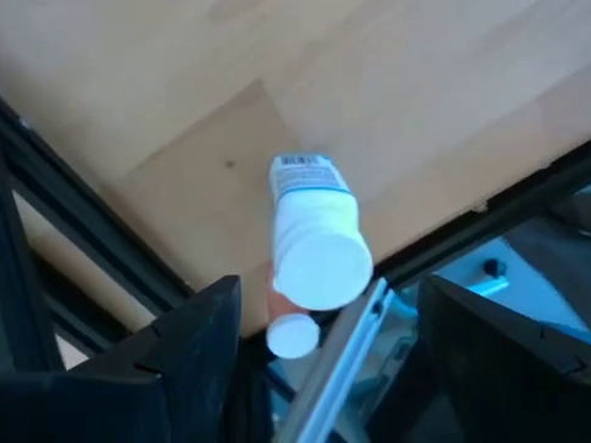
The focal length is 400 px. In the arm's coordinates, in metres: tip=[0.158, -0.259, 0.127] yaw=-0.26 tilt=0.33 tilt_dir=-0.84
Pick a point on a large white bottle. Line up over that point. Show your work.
Large white bottle: at (314, 234)
Where the gripper would land: (239, 144)
Offset right in the image ~ 0.015 m
Offset up in the image ~ -0.011 m
Image right, in the arm's axes = (cos(yaw), sin(yaw)) = (cos(-0.26), sin(-0.26)) = (0.966, -0.257)
Image up, in the arm's axes = (-sin(yaw), cos(yaw)) = (0.257, 0.966)
Move = offset right * image right + offset up * image up = 0.015 * (0.966, -0.257) + (-0.011) * (0.257, 0.966) = (0.012, -0.014) m
Goal = tip + move = (0.158, -0.259) + (0.012, -0.014) = (0.170, -0.273) m
Distance to move = sqrt(0.012**2 + (-0.014)**2) = 0.018 m
Already lined up (within 0.02 m)? 0.018 < 0.02, so yes
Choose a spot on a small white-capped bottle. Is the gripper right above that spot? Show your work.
Small white-capped bottle: at (292, 335)
Where the gripper would land: (239, 144)
Offset right in the image ~ 0.011 m
Offset up in the image ~ -0.083 m
Image right, in the arm's axes = (cos(yaw), sin(yaw)) = (cos(-0.26), sin(-0.26)) = (0.966, -0.257)
Image up, in the arm's axes = (-sin(yaw), cos(yaw)) = (0.257, 0.966)
Move = offset right * image right + offset up * image up = 0.011 * (0.966, -0.257) + (-0.083) * (0.257, 0.966) = (-0.011, -0.083) m
Goal = tip + move = (0.158, -0.259) + (-0.011, -0.083) = (0.147, -0.342) m
Distance to move = sqrt((-0.011)**2 + (-0.083)**2) = 0.084 m
Lined up (within 0.02 m)? 0.084 >= 0.02, so no
